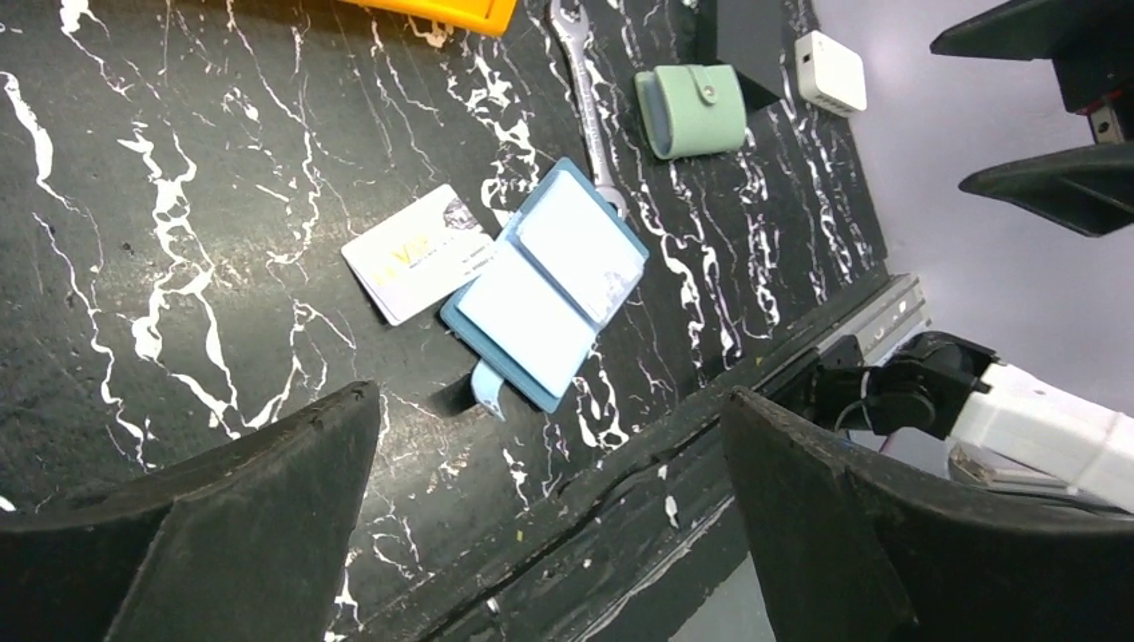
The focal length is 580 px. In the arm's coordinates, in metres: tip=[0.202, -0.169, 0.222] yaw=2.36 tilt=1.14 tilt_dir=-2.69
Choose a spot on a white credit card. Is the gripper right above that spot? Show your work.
White credit card: pixel (423, 253)
Spot straight below the gripper: (324, 403)
Gap right in the image ≈ 0.051 m
Gap up in the image ≈ 0.092 m
Image right, in the arm's axes = (cos(yaw), sin(yaw)) = (cos(2.36), sin(2.36)) = (-0.710, 0.704)
Image up, in the arm's axes = (-sin(yaw), cos(yaw)) = (-0.704, -0.710)
Move = gap right × image right + gap up × image up = 0.051 × (-0.710, 0.704) + 0.092 × (-0.704, -0.710) = (-0.101, -0.029) m
Goal = tip + move = (0.202, -0.169) + (-0.101, -0.029) = (0.101, -0.198) m
Distance to move = √((-0.101)² + (-0.029)²) = 0.105 m
Lined up (within 0.02 m)? 0.105 ≥ 0.02, so no
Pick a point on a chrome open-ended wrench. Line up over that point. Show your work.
Chrome open-ended wrench: pixel (573, 30)
Spot straight below the gripper: (324, 403)
Gap right in the image ≈ 0.167 m
Gap up in the image ≈ 0.294 m
Image right, in the arm's axes = (cos(yaw), sin(yaw)) = (cos(2.36), sin(2.36)) = (-0.710, 0.704)
Image up, in the arm's axes = (-sin(yaw), cos(yaw)) = (-0.704, -0.710)
Move = gap right × image right + gap up × image up = 0.167 × (-0.710, 0.704) + 0.294 × (-0.704, -0.710) = (-0.326, -0.091) m
Goal = tip + move = (0.202, -0.169) + (-0.326, -0.091) = (-0.124, -0.260) m
Distance to move = √((-0.326)² + (-0.091)²) = 0.338 m
Lined up before the move (within 0.02 m)? 0.338 ≥ 0.02, so no
